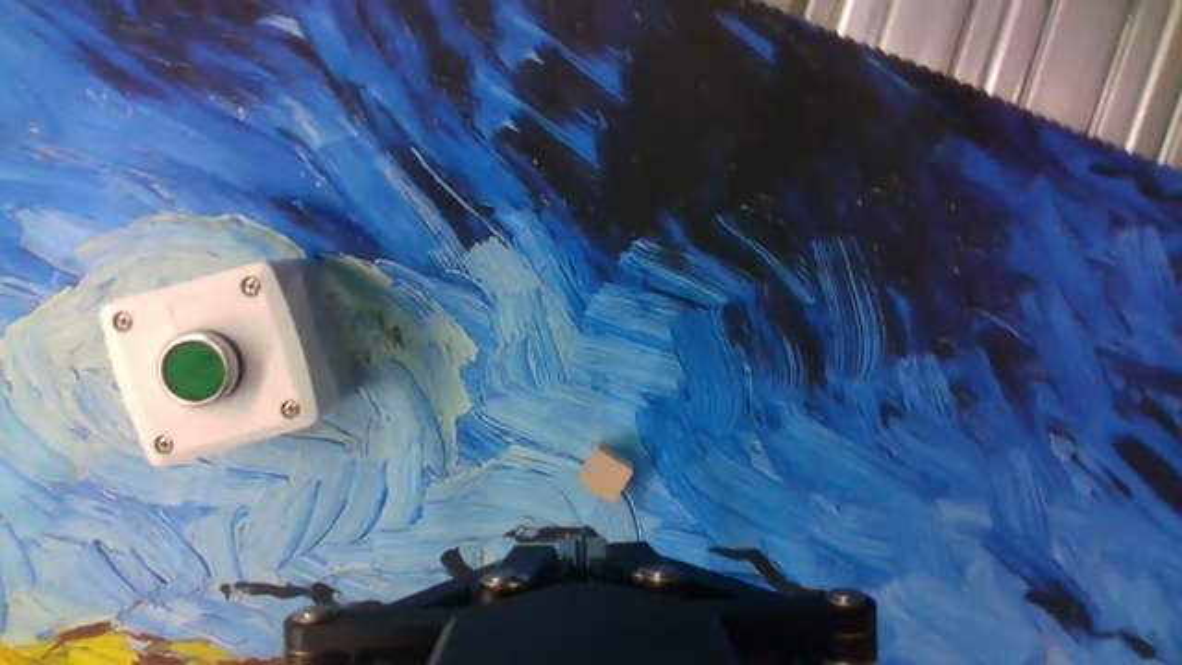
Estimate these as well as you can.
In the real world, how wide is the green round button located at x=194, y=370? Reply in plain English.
The green round button located at x=194, y=370 measures 23 millimeters across.

